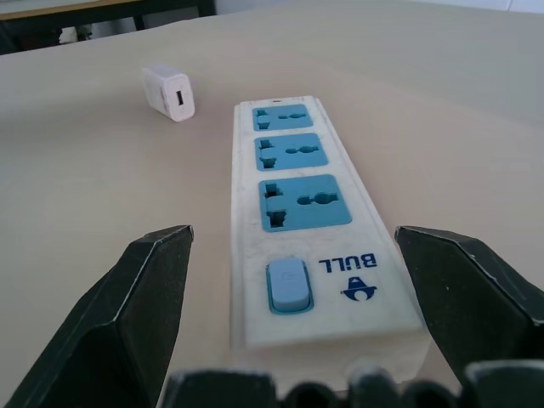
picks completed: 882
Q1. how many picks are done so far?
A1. 882 picks

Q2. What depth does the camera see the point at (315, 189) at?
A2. 13.8 cm.

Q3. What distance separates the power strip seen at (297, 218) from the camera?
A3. 12.5 cm.

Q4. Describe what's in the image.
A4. A white and blue power strip lies on a beige tabletop between two dark gripper fingers, with a small white charger off to the left behind it.

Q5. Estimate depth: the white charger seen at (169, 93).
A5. 26.9 cm.

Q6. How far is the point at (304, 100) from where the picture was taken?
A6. 22.1 cm.

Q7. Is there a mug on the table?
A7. No, there's no mug in view.

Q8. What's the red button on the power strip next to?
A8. The button is light blue, not red, and it's next to the logo.

